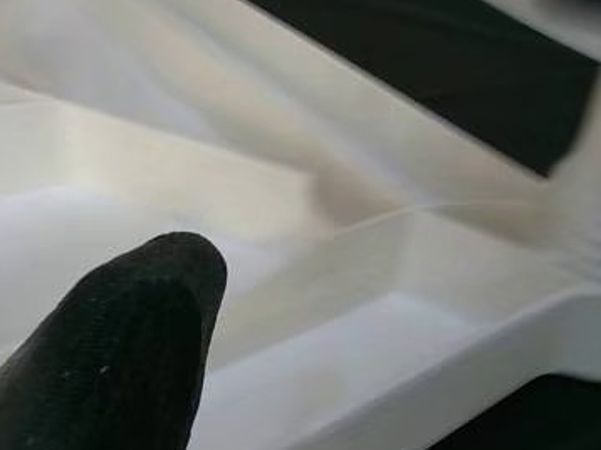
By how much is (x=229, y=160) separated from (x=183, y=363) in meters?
0.163

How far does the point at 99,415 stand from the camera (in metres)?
0.066

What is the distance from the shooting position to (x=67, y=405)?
0.215 ft

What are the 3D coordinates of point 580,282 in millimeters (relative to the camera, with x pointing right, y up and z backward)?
(84, -18, -200)

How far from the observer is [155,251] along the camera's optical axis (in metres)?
0.092

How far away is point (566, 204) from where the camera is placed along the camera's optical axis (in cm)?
20.5

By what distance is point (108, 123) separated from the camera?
25.2 cm

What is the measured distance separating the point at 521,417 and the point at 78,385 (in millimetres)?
170

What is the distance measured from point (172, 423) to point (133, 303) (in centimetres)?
1.4

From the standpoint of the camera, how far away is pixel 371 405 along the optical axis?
0.163m

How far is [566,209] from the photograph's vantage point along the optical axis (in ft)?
0.672

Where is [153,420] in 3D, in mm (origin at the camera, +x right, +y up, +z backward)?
(-15, -20, -74)

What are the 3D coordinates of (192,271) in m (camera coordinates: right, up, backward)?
(-0.013, -0.006, -0.090)

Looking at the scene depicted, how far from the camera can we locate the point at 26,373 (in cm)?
6.8

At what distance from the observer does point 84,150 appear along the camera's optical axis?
0.838 feet
